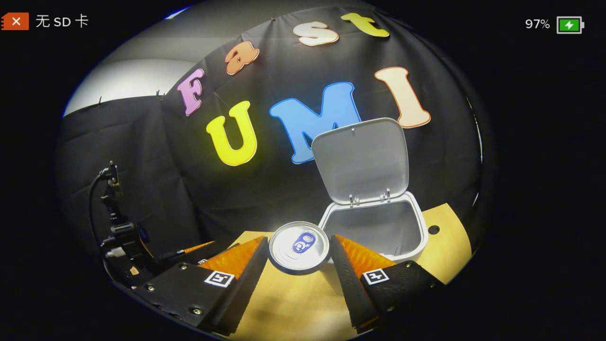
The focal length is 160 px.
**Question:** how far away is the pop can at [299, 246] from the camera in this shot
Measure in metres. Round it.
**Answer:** 0.13 metres

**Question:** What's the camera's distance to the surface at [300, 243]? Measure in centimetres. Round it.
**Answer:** 13 centimetres

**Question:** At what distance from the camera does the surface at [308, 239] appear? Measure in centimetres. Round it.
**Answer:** 14 centimetres

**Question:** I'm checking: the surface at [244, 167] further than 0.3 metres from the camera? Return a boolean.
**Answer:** true

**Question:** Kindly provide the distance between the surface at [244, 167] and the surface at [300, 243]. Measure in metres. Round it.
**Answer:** 0.60 metres

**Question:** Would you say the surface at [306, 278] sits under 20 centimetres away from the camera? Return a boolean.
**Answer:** false

